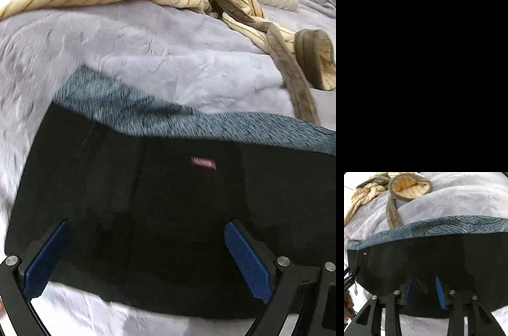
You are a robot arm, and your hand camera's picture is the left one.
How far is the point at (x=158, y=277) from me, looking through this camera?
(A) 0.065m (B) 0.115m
B
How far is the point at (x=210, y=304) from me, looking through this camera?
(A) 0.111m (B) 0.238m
A
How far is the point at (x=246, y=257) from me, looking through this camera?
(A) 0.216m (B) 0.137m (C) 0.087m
C
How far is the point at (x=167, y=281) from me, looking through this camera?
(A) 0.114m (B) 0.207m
A
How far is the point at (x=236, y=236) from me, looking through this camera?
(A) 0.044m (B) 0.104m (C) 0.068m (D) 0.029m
B
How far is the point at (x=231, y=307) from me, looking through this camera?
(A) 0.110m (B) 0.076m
A
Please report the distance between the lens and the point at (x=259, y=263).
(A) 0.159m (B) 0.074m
B
